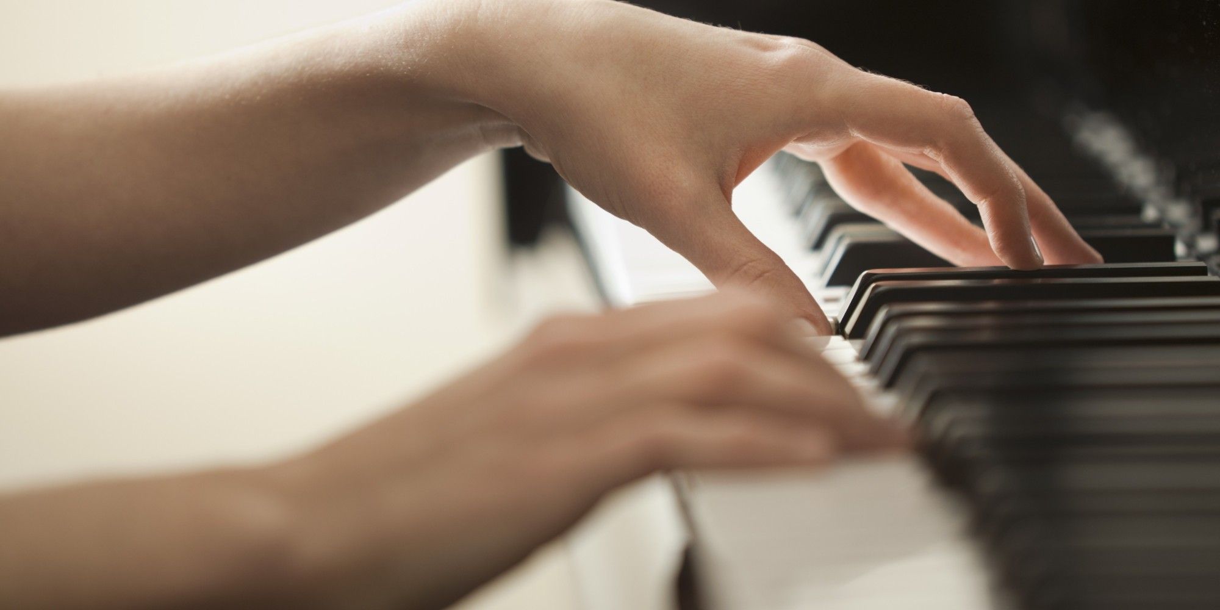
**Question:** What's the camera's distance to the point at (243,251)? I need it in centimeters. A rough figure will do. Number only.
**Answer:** 48

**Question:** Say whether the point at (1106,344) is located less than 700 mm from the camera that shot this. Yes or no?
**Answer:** Yes

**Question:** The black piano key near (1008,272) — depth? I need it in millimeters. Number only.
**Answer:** 412

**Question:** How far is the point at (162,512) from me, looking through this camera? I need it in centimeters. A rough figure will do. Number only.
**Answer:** 26

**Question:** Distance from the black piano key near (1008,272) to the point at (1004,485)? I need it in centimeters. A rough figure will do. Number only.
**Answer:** 11

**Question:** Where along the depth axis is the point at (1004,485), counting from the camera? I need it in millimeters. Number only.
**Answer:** 318

